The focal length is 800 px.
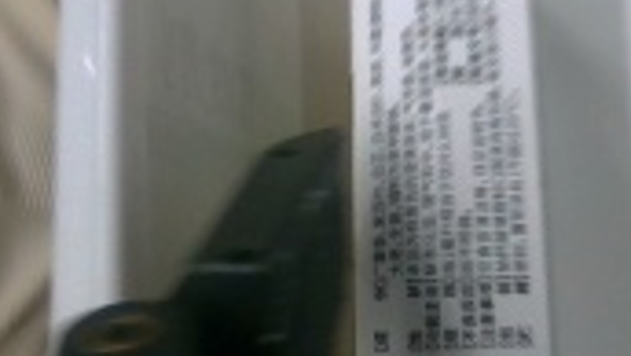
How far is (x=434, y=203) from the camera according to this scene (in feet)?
0.347

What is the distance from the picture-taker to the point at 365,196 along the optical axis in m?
0.097

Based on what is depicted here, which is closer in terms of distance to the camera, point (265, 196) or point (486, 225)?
point (265, 196)

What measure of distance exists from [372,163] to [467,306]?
0.024m

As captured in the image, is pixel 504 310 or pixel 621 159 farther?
pixel 621 159

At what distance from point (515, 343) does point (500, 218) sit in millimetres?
17

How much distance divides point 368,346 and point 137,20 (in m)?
0.050

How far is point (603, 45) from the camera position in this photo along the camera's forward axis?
0.677 ft

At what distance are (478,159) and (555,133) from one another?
4.10 inches

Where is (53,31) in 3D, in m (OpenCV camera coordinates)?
(-0.093, -0.053, 0.305)

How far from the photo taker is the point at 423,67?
0.114m

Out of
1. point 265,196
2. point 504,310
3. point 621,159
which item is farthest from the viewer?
point 621,159

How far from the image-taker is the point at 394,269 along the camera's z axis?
0.099 meters

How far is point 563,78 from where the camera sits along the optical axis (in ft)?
0.680

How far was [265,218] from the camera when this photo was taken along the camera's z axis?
78mm

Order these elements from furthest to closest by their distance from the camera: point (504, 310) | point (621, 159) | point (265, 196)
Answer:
point (621, 159) → point (504, 310) → point (265, 196)

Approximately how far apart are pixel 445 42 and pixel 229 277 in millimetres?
58

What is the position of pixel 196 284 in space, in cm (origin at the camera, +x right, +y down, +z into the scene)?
(-1.0, 0.9, 7.2)

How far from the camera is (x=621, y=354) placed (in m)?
0.192

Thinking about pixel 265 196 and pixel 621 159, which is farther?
pixel 621 159

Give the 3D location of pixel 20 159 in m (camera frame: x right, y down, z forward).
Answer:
(-0.098, -0.007, 0.290)

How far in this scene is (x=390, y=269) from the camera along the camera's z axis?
0.100 metres

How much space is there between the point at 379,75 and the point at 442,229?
0.025m
